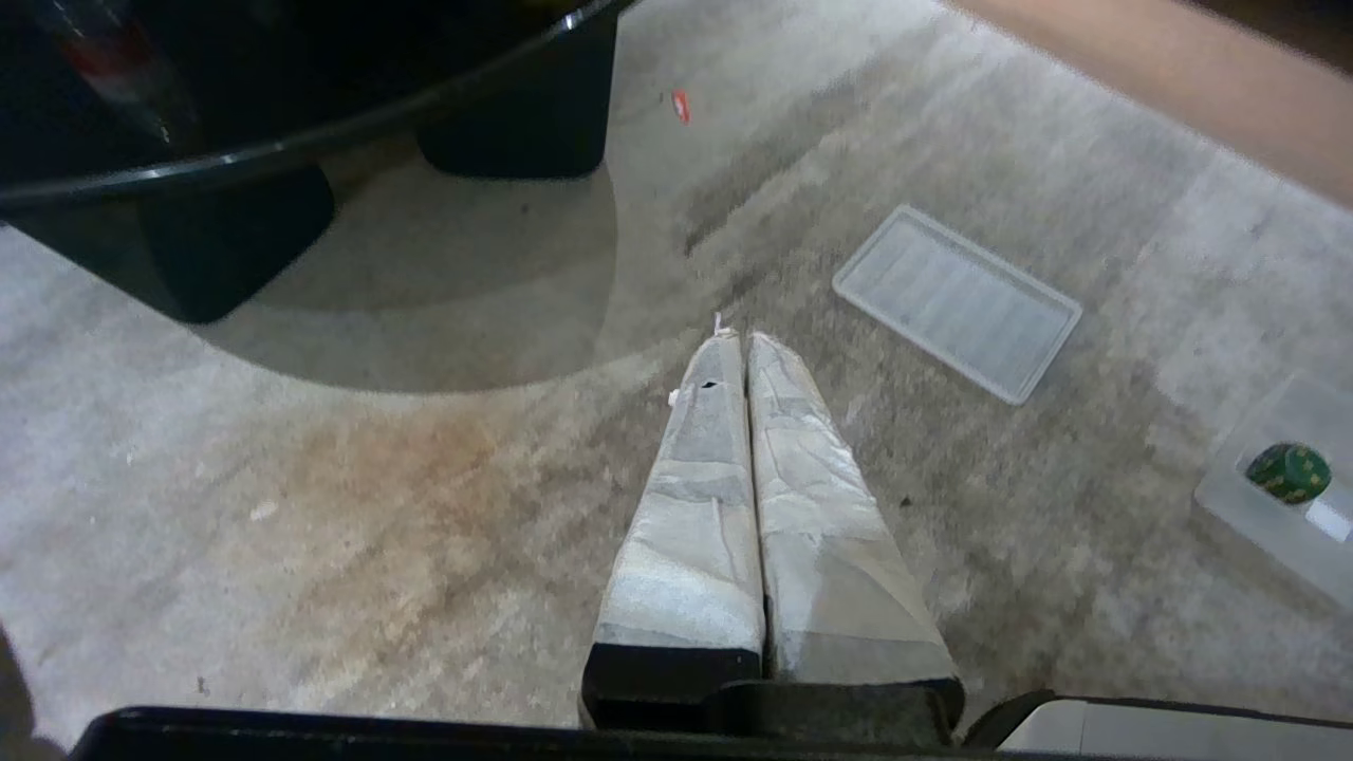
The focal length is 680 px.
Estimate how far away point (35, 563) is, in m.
0.699
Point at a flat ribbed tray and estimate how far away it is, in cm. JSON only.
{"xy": [956, 301], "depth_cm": 86.5}
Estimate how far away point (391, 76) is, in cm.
40.3
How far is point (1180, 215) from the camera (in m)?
0.945
